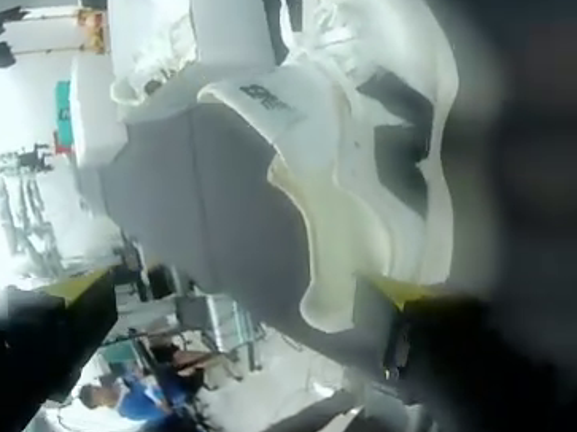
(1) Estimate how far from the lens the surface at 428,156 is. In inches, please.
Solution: 8.7
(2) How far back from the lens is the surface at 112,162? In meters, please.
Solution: 1.183
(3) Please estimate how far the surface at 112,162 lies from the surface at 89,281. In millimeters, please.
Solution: 1281
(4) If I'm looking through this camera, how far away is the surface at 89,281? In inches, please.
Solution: 3.6
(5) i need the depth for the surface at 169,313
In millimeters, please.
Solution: 2160
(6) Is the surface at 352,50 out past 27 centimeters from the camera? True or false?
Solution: False
